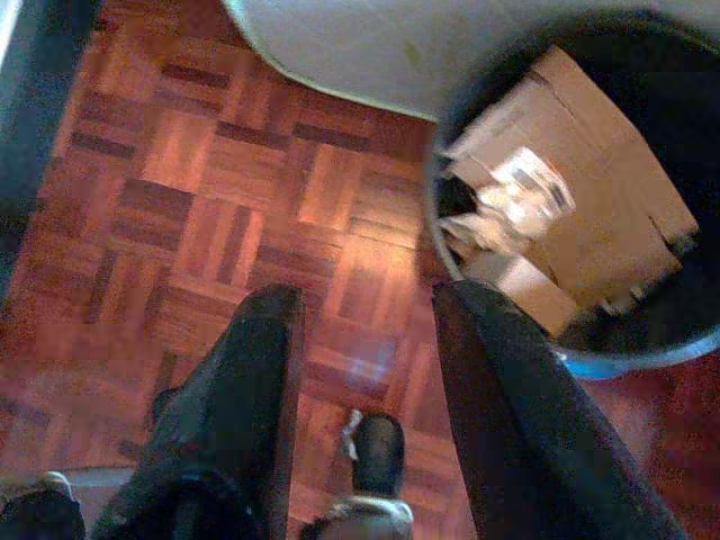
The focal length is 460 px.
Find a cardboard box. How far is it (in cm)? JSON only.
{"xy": [513, 275], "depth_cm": 42.8}
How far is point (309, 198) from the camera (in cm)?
70.5
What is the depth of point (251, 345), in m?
0.069
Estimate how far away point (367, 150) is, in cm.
69.7
